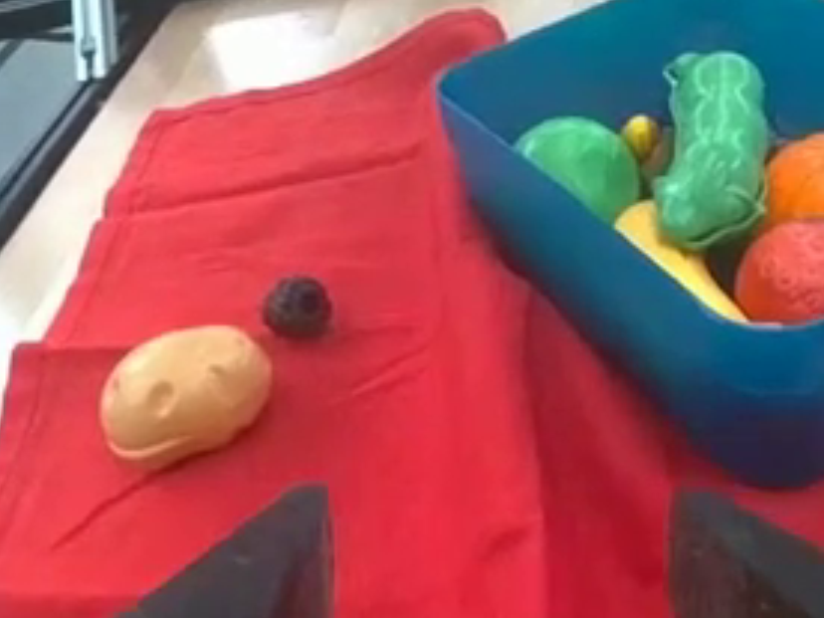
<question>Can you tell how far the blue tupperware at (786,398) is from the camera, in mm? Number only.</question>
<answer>229</answer>
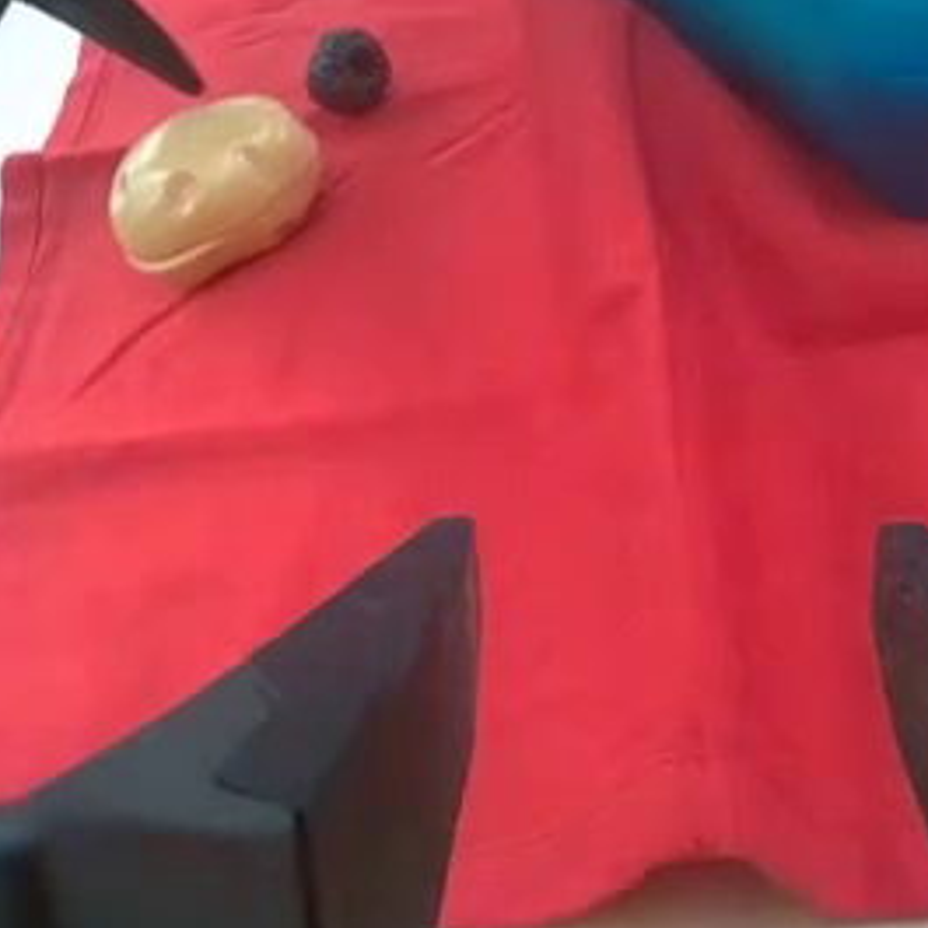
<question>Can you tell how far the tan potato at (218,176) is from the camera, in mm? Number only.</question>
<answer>287</answer>
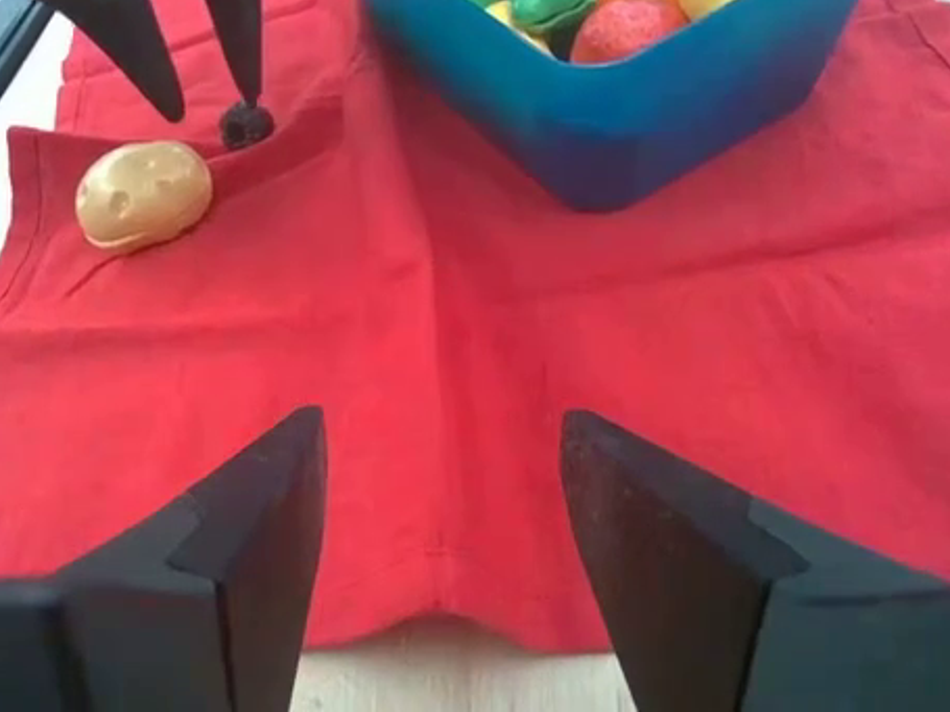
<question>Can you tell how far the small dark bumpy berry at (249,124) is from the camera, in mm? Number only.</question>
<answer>307</answer>
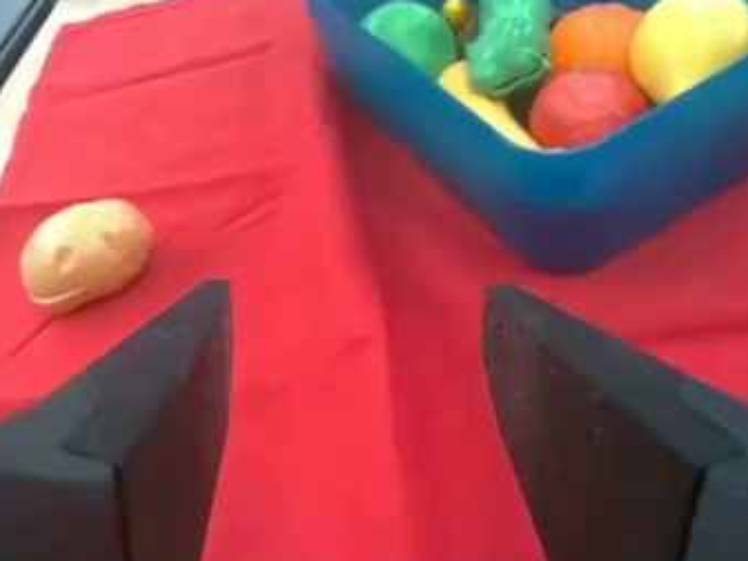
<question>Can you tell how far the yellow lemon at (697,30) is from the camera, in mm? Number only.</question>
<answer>250</answer>
